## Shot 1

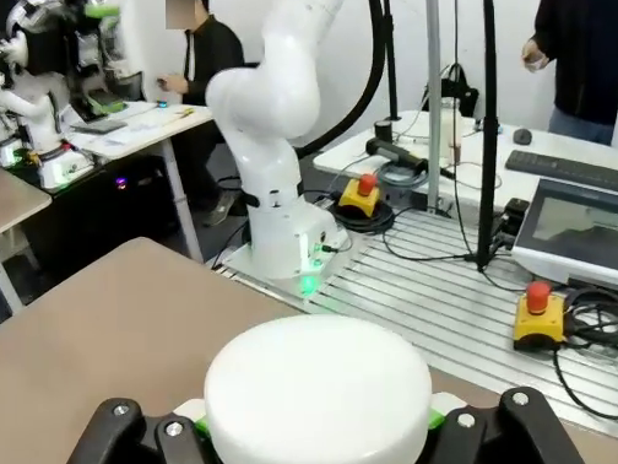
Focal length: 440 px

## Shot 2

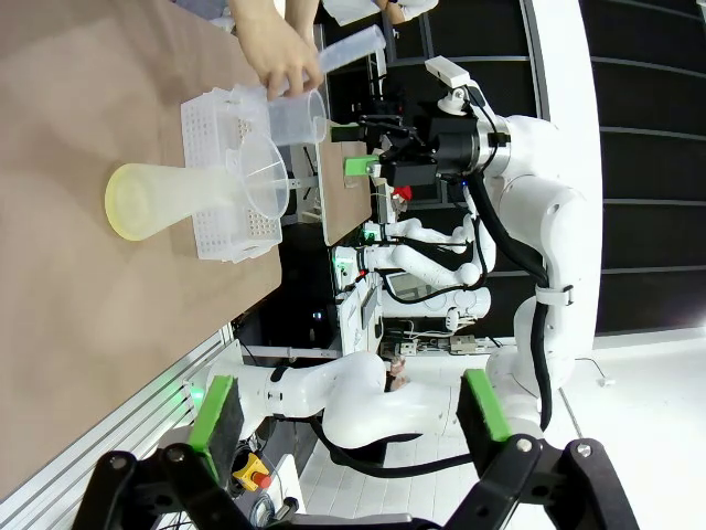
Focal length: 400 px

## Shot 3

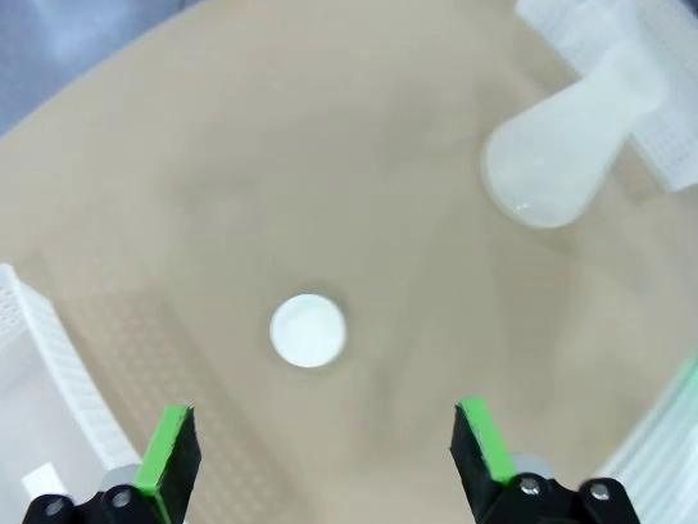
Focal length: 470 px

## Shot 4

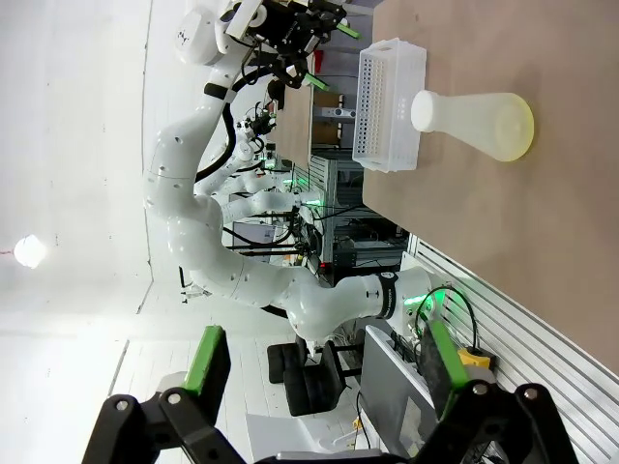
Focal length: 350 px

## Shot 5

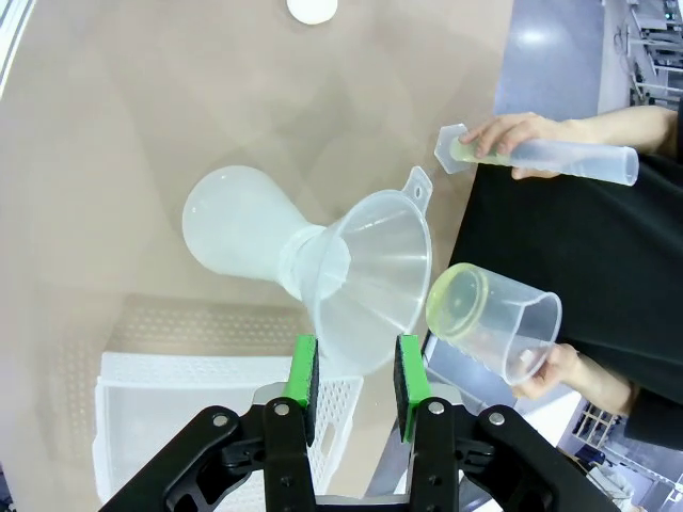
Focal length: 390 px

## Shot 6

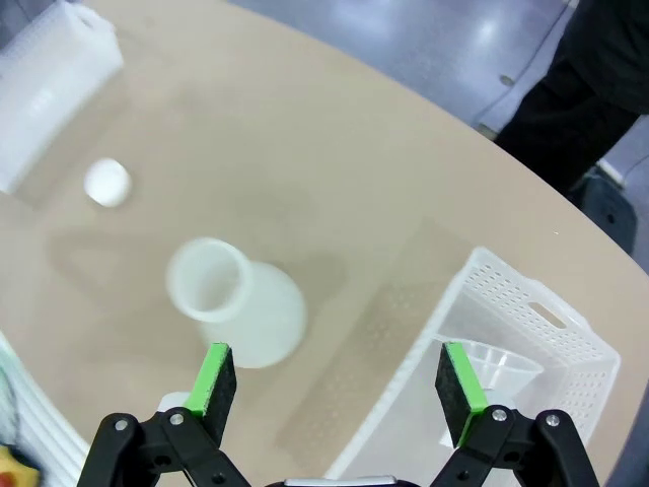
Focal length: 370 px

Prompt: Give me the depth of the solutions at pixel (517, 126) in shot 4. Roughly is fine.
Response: 43 cm

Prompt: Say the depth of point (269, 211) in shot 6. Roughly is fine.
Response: 39 cm

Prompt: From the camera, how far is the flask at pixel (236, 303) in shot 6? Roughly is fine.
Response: 20 cm

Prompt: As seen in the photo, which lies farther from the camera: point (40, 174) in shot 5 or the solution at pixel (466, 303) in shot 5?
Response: the solution at pixel (466, 303) in shot 5

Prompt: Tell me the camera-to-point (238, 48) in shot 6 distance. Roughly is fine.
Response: 45 cm

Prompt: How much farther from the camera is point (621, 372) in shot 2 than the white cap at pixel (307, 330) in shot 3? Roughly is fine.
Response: 347 cm

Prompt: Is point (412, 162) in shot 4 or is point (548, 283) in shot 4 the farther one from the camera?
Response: point (412, 162) in shot 4

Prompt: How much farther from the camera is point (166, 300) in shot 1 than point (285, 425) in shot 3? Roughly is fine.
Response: 32 cm

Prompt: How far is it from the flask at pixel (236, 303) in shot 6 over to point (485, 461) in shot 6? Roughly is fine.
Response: 16 cm

